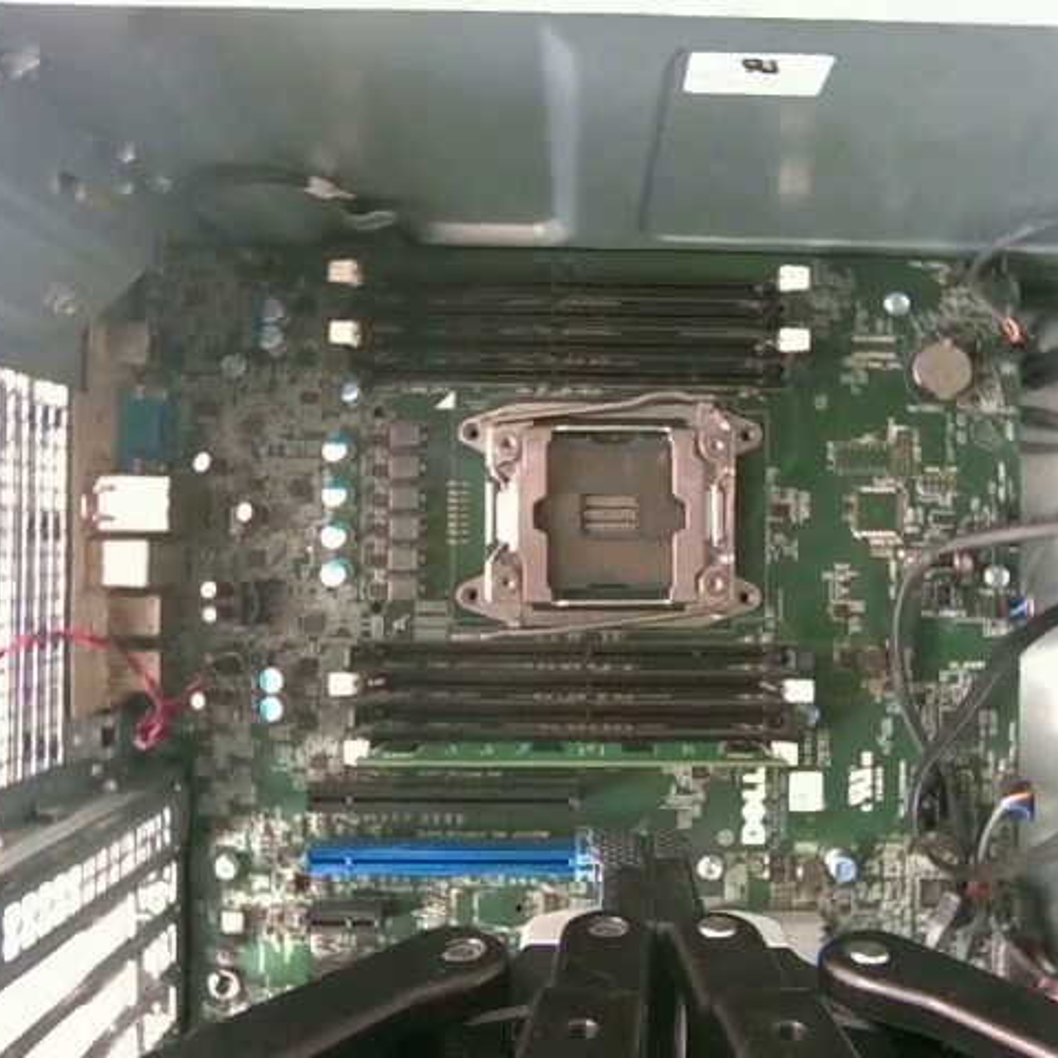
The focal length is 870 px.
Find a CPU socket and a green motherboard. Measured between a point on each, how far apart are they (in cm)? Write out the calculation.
CPU socket: at (611, 497), depth ≈ 29.7 cm
Green motherboard: at (347, 384), depth ≈ 29.4 cm
Difference in the image plane ≈ 9.7 cm
Depth difference = 29.7 - 29.4 = 0.3 cm
Distance = √(difference in the image plane² + depth difference²) = √(9.7² + 0.3²) = 9.7 cm
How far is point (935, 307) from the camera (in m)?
0.304
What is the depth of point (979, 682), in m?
0.294
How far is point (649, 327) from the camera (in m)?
0.299
